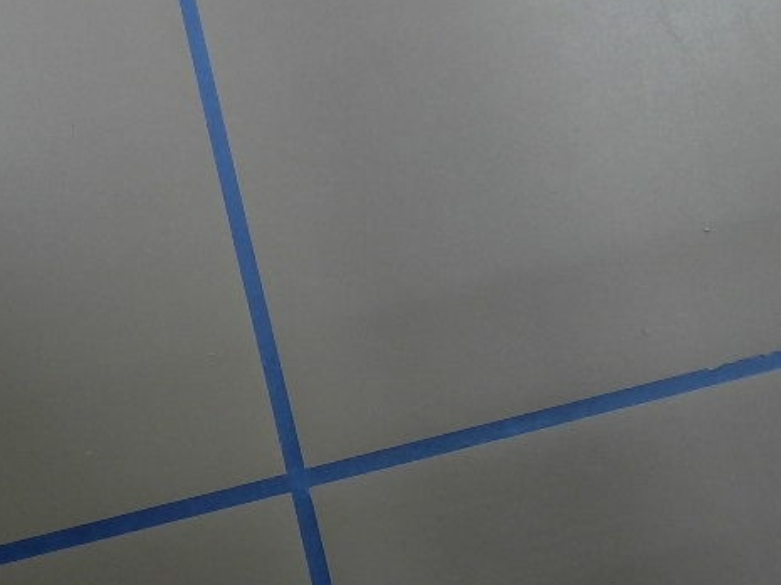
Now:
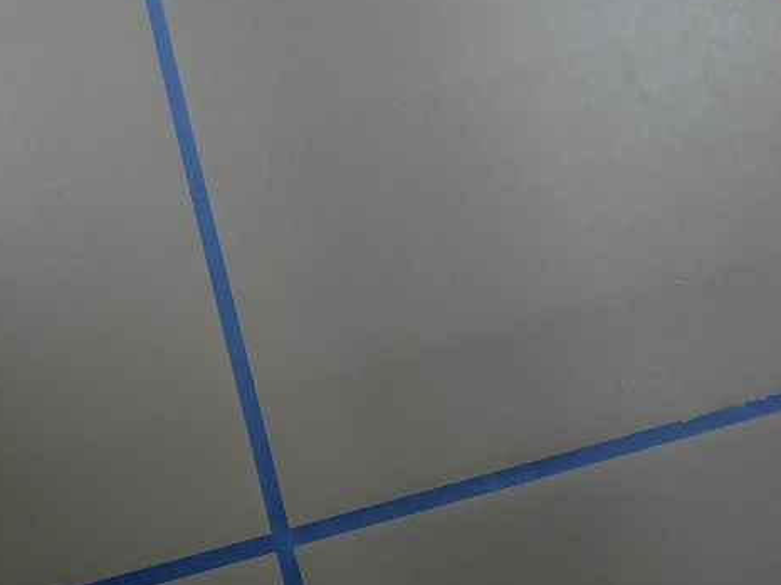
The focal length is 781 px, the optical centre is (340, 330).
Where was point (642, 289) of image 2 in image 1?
[670, 235]
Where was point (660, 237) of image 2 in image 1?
[690, 182]
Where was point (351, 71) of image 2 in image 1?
[375, 6]
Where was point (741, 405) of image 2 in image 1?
[768, 354]
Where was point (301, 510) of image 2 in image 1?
[317, 451]
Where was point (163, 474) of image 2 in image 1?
[177, 412]
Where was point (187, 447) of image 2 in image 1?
[201, 385]
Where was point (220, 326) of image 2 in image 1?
[237, 264]
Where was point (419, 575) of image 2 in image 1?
[436, 518]
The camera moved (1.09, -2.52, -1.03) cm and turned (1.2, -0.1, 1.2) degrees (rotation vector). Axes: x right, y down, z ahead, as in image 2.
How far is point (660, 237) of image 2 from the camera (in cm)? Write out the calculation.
In image 1: (690, 182)
Lens distortion: small
Corrected for the turn = (690, 182) rotated by (-1.2, 0.1, -1.2) degrees = (687, 191)
Shift in y = 191 - 237 = -46 px
Pixels from centre = 191 - 330 = -139 px
Depth = (focal length · move down - pixels from centre · move ahead) / shift = (781 · (-2.52) - (-139) · (-1.03)) / (-46) = (-1968.12 - 143.17) / (-46) = -2111.29 / (-46) = 45.9 cm
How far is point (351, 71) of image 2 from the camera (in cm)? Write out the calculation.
In image 1: (375, 6)
Lens distortion: small
Corrected for the turn = (375, 6) rotated by (-1.2, 0.1, -1.2) degrees = (369, 24)
Shift in y = 24 - 71 = -47 px
Pixels from centre = 24 - 330 = -306 px
Depth = (focal length · move down - pixels from centre · move ahead) / shift = (781 · (-2.52) - (-306) · (-1.03)) / (-47) = (-1968.12 - 315.18) / (-47) = -2283.3 / (-47) = 48.6 cm
